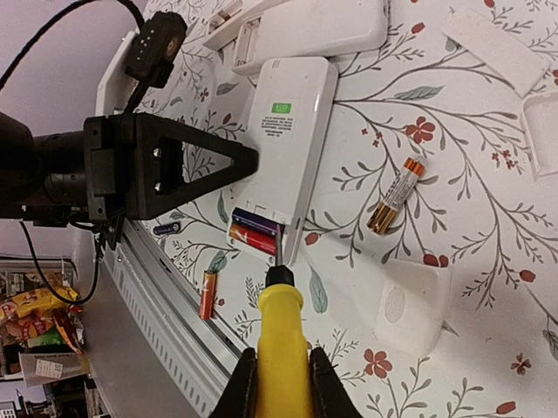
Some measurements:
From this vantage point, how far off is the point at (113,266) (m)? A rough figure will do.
about 0.41 m
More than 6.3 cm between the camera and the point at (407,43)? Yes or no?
yes
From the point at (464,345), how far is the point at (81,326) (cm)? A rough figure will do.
about 76 cm
